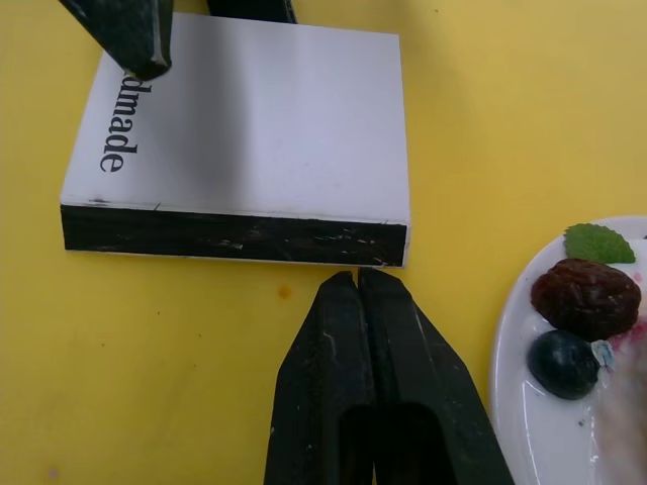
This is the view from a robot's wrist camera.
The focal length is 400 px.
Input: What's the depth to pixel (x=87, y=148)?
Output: 3.8 inches
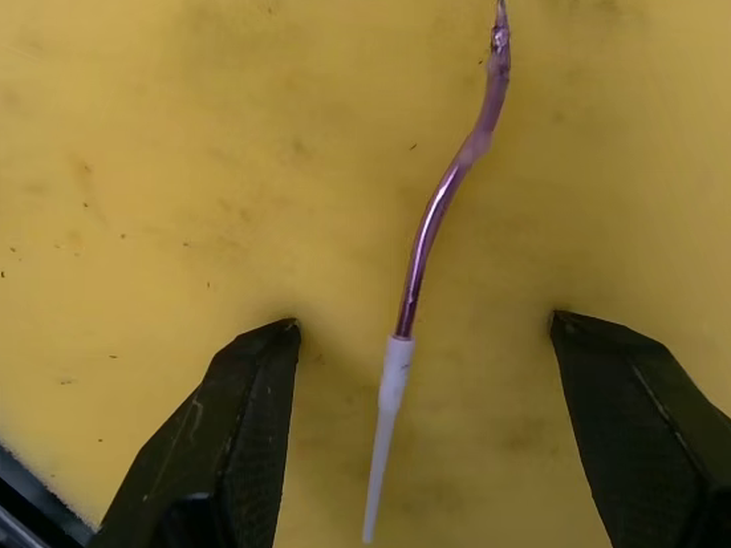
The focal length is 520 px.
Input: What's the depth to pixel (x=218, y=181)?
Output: 3.7 inches
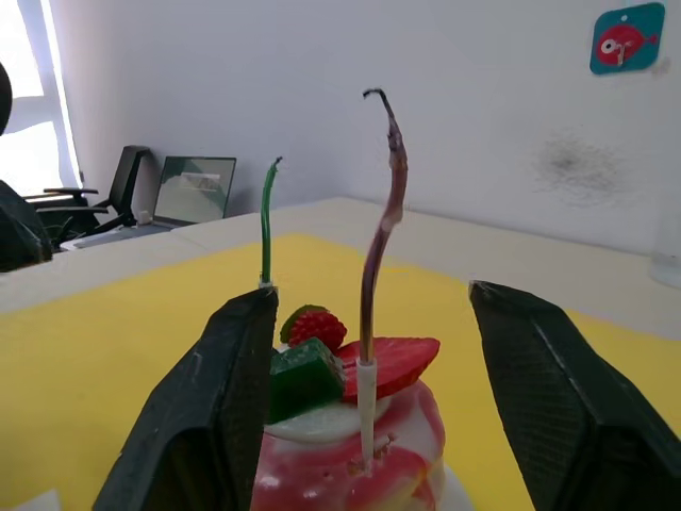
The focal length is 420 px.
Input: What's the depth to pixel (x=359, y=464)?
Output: 4.7 inches
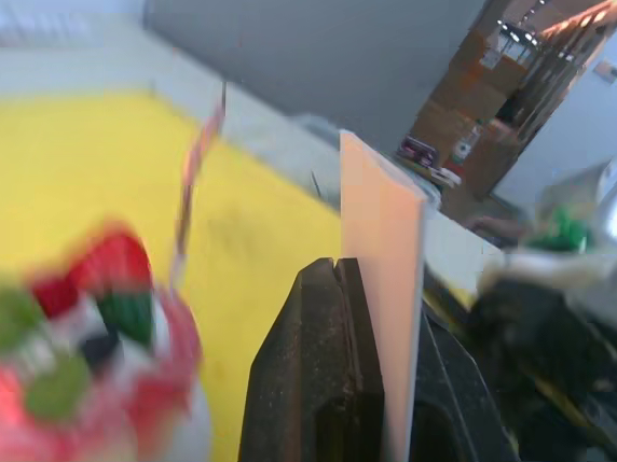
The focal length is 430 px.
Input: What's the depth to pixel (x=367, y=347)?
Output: 2.5 inches
